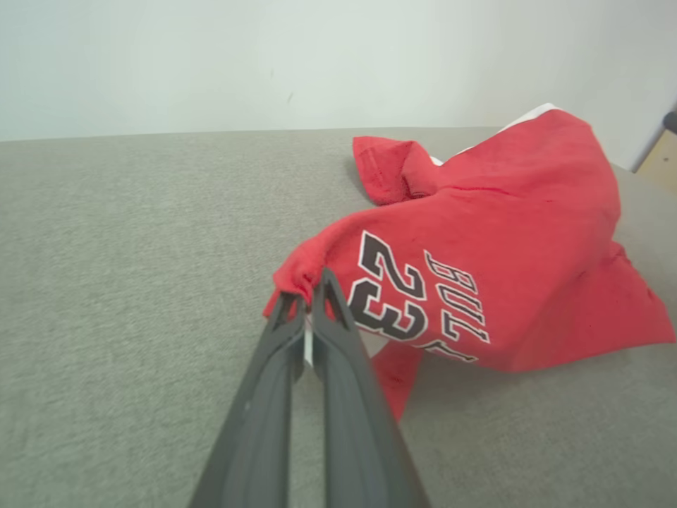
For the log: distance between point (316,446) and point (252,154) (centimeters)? About 27.8 centimeters.
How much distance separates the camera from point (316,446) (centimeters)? Somewhere near 14.2 centimeters.
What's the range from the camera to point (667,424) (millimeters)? Maybe 187 millimeters.
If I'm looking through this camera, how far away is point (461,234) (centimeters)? Maybe 17.3 centimeters.
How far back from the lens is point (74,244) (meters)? Its depth is about 0.192 meters.
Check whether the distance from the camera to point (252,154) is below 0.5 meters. yes
